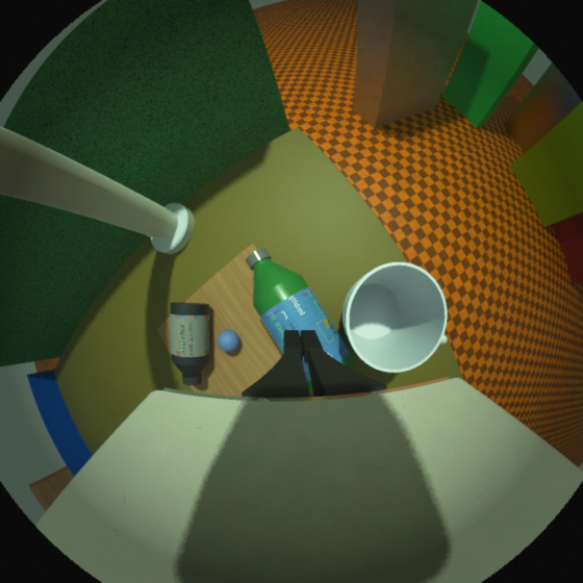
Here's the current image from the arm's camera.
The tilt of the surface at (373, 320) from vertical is 90 degrees.
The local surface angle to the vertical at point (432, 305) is 1 degree.
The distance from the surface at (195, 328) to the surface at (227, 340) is 4.7 cm.
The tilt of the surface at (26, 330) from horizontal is 90 degrees.
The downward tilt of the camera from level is 80 degrees.
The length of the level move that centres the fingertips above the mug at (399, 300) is 8.3 cm.
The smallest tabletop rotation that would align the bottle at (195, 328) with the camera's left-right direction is 88 degrees.
